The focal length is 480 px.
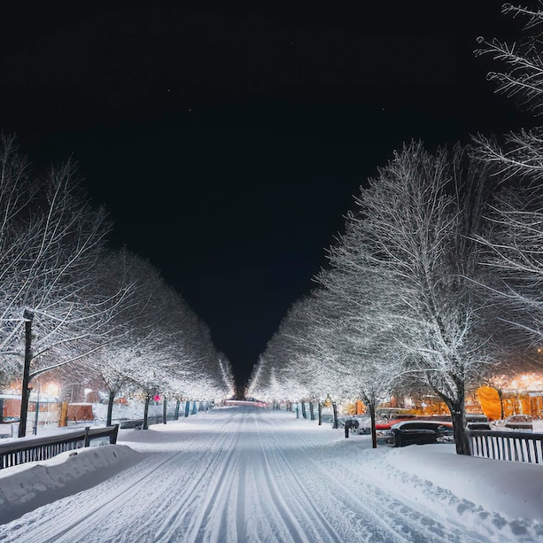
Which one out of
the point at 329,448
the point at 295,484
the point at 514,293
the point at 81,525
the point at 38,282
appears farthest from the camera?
the point at 329,448

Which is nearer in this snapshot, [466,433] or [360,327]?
[466,433]

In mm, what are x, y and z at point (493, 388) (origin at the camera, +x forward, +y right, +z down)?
(39370, 18077, 9506)

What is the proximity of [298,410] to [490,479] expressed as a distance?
44.3m

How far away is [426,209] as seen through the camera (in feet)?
50.6

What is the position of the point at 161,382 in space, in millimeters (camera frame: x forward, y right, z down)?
(34424, -7821, 7886)

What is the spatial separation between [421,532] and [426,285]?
8304 mm

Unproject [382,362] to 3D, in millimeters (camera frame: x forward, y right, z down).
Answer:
(16388, 3750, 3090)

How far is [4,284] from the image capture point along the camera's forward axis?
14.6 metres

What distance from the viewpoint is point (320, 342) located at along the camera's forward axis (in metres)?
28.4

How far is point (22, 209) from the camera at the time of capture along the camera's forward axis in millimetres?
16959

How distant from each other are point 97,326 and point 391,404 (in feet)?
162

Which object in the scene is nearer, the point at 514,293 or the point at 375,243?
the point at 514,293

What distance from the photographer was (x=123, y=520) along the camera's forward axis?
8.62 meters

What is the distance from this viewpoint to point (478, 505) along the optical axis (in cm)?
857

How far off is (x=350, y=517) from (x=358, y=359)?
1129cm

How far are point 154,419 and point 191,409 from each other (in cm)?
2532

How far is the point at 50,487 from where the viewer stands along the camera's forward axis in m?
10.8

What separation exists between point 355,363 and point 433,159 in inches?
370

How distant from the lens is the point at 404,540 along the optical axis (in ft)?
24.0

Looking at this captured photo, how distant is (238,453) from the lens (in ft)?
65.6

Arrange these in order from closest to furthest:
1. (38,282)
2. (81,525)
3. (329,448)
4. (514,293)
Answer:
1. (81,525)
2. (514,293)
3. (38,282)
4. (329,448)

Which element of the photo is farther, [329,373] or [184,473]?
[329,373]
